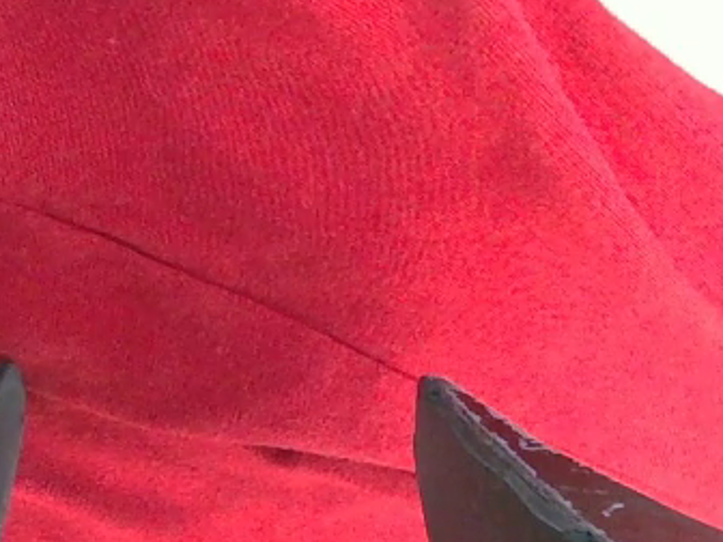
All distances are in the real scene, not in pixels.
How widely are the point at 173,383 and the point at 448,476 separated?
0.058 metres

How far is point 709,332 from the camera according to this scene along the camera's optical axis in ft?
0.662

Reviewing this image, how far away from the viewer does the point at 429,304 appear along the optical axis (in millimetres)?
175

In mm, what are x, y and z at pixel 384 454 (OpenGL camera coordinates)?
(5, -40, -186)

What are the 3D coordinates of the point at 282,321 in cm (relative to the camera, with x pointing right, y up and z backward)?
(-1.5, -1.0, -16.3)

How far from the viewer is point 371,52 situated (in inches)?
5.64

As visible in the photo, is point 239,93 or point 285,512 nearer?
point 239,93

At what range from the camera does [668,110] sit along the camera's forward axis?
172mm

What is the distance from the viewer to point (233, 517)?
0.186 meters

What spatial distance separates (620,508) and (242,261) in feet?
0.274

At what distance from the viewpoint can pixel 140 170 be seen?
0.138 meters

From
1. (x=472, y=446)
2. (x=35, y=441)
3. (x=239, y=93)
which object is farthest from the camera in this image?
(x=35, y=441)

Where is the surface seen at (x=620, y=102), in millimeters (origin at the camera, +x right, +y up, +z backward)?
(49, 32, -168)

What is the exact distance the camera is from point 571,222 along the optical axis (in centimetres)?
17.3

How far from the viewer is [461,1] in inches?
5.72

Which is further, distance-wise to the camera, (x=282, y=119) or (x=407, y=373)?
(x=407, y=373)

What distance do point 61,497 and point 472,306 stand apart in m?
0.094

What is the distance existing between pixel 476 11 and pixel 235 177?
49 millimetres

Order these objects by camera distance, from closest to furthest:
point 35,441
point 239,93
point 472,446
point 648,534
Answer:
point 648,534
point 472,446
point 239,93
point 35,441

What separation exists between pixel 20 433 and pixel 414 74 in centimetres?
9.3

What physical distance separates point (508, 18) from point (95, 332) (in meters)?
0.091

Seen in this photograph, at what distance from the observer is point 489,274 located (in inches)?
6.92

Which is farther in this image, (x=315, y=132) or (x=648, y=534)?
(x=315, y=132)
